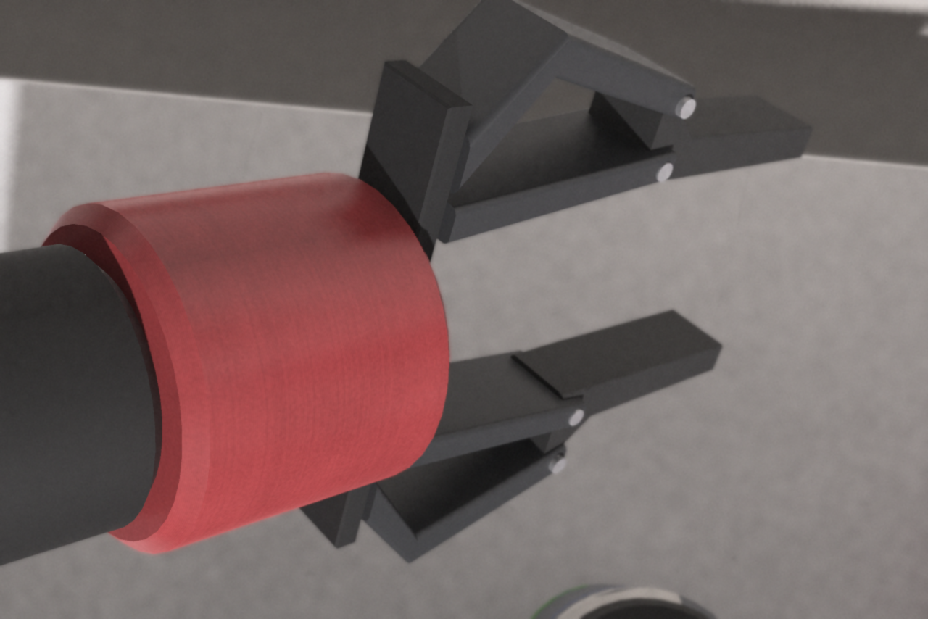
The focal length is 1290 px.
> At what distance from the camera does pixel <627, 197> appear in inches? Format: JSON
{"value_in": 23.6}
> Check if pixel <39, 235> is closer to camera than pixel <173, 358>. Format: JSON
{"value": false}
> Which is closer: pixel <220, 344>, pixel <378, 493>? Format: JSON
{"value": "pixel <220, 344>"}
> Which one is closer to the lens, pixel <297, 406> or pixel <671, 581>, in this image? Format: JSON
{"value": "pixel <297, 406>"}
